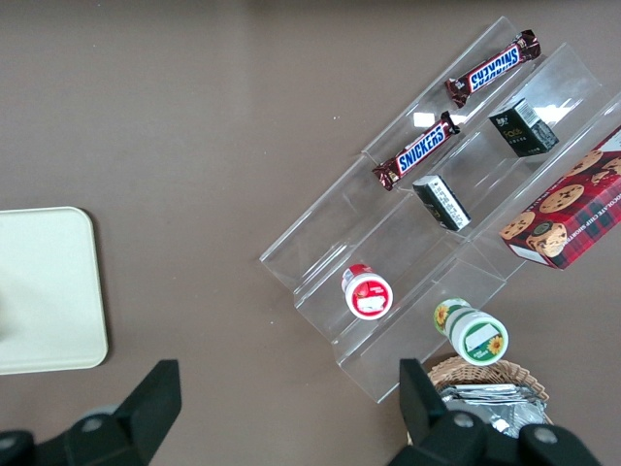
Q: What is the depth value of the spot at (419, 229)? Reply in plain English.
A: Relative to the camera, the spot at (419, 229) sits at a depth of 61.0 centimeters.
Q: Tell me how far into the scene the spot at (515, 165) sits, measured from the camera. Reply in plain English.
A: The z-distance from the camera to the spot at (515, 165) is 58.7 centimeters.
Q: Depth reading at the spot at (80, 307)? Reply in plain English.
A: From the viewpoint of this photo, the spot at (80, 307) is 61.2 centimeters away.
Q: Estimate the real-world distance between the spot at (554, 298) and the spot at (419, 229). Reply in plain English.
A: The distance separating the spot at (554, 298) and the spot at (419, 229) is roughly 25.3 centimeters.
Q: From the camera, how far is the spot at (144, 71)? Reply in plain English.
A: The z-distance from the camera to the spot at (144, 71) is 57.4 centimeters.
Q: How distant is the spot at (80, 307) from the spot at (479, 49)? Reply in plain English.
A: The vector from the spot at (479, 49) to the spot at (80, 307) has a length of 73.5 centimeters.
